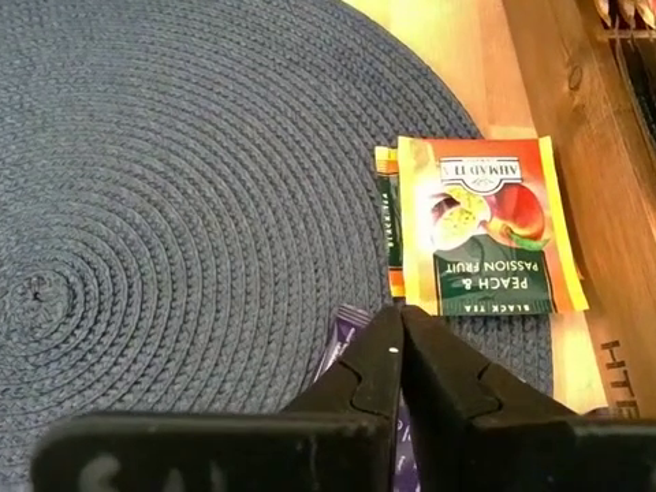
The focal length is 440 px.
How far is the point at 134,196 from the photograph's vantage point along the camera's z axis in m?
0.186

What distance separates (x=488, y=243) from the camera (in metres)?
0.166

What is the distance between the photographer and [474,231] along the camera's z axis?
0.551ft

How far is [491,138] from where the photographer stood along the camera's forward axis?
0.656 feet

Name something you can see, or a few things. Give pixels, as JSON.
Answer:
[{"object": "dark purple sachet", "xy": [347, 327]}]

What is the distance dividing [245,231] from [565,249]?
126 millimetres

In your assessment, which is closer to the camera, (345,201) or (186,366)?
(186,366)

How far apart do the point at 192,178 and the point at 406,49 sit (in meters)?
0.120

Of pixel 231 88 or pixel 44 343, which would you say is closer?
pixel 44 343

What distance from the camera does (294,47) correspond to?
0.216 m

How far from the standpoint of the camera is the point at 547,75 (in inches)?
7.59

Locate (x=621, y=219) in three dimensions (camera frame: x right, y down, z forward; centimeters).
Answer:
(10.5, -1.0, 15.1)

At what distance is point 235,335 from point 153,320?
0.031 meters

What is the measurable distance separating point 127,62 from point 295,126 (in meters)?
0.086

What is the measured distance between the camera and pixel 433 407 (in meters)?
0.072

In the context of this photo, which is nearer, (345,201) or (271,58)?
(345,201)

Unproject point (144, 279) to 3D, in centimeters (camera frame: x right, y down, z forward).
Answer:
(-6.9, 1.3, 17.3)

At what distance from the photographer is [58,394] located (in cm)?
15.7
